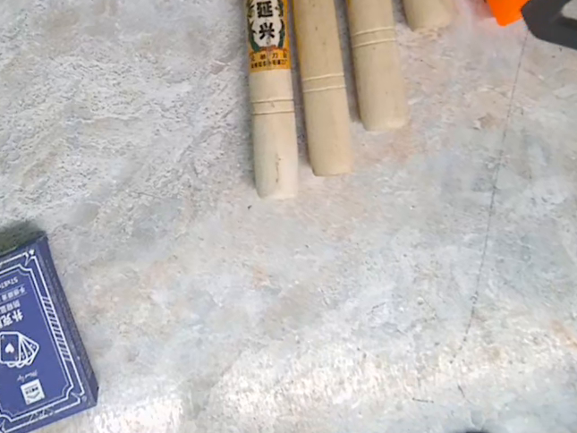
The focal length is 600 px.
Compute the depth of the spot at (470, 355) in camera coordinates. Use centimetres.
39.5 centimetres.
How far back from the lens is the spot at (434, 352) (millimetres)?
391 millimetres.
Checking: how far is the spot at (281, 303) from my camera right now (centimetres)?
36.9 centimetres.
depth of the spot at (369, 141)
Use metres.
0.365 metres.
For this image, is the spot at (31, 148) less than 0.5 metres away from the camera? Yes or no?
Yes.
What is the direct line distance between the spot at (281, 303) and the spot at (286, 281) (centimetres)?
1.2 centimetres.
